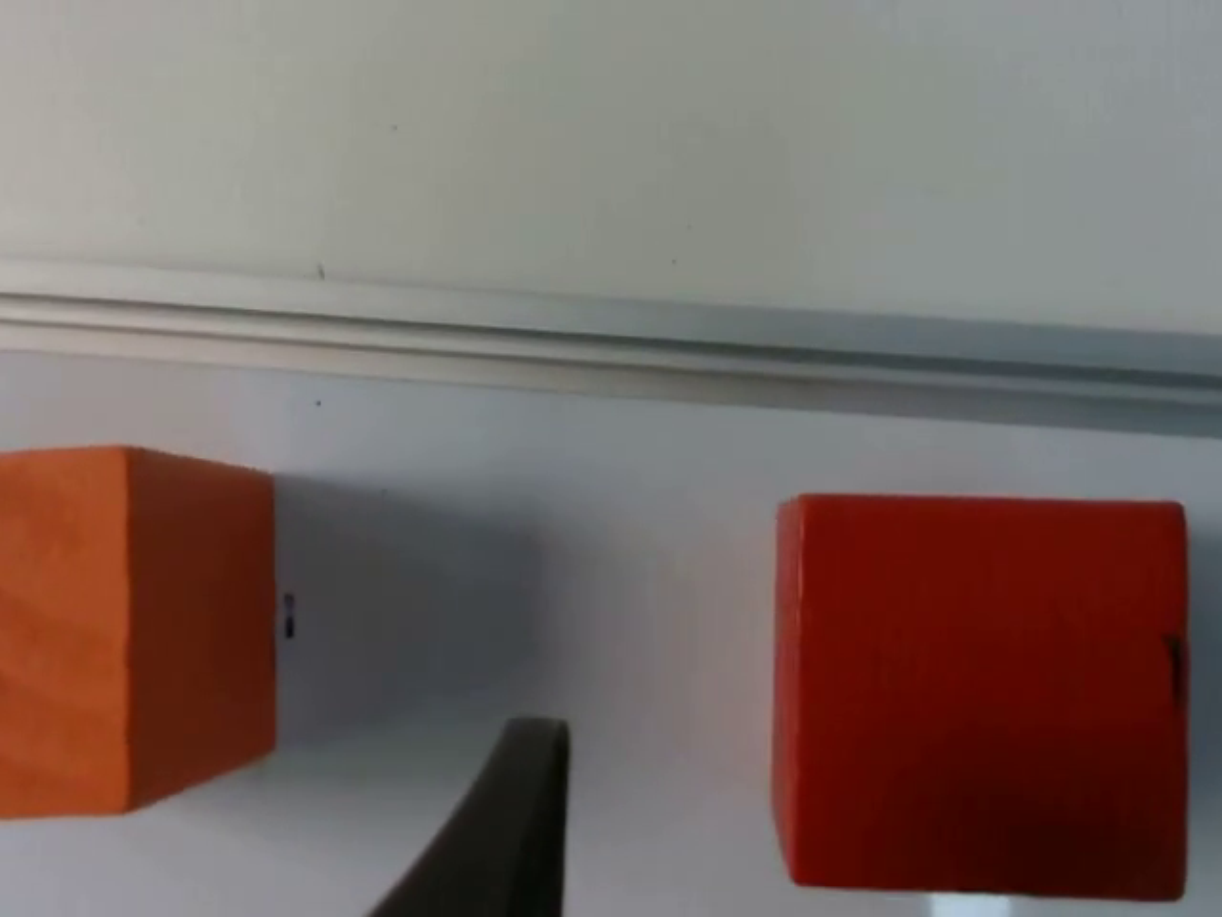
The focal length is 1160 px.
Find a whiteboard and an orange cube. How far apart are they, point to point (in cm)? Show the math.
Whiteboard: at (499, 554), depth ≈ 20.7 cm
Orange cube: at (138, 554), depth ≈ 16.2 cm
Offset across the image ≈ 4.6 cm
Depth offset = 20.7 - 16.2 = 4.5 cm
Total distance = √(offset across the image² + depth offset²) = √(4.6² + 4.5²) = 6.4 cm
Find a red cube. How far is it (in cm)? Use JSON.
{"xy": [982, 736], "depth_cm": 14.5}
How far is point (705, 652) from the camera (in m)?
0.20
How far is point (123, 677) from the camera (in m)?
0.16
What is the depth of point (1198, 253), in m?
0.20
